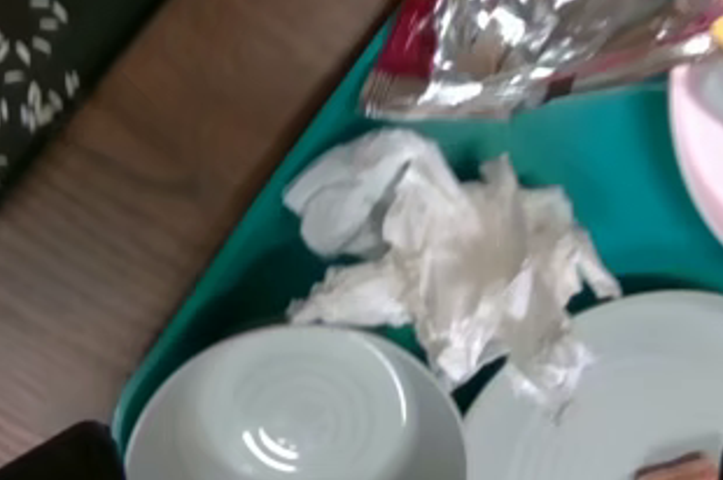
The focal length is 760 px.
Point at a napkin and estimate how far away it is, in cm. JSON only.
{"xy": [474, 252], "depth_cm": 26.3}
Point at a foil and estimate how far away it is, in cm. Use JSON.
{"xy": [572, 5], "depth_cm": 25.6}
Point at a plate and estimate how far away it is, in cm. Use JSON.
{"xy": [703, 376], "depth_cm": 33.1}
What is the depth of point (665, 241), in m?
0.317
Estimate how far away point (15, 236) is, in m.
0.276
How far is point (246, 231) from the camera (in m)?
0.277
